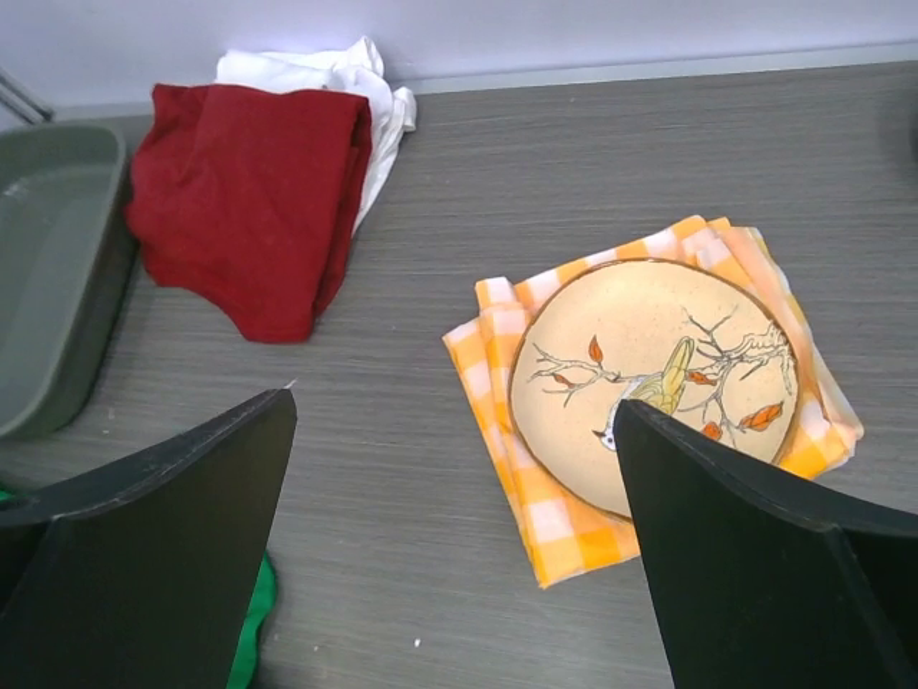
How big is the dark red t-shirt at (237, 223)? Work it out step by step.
Real size ≈ 20.5 cm
Endpoints: (219, 308), (265, 93)
Apparent size = √((265 − 219)² + (308 − 93)²) = 220 px
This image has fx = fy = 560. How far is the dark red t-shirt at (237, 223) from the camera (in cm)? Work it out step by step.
Distance from the camera = focal length × real size ÷ apparent size = 560 × 20.5 ÷ 220 = 52.2 cm
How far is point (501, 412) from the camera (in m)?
0.42
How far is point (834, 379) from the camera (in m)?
0.40
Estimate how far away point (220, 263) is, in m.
0.51
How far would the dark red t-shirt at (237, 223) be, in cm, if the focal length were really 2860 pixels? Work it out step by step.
Distance from the camera = focal length × real size ÷ apparent size = 2860 × 20.5 ÷ 220 = 266.5 cm
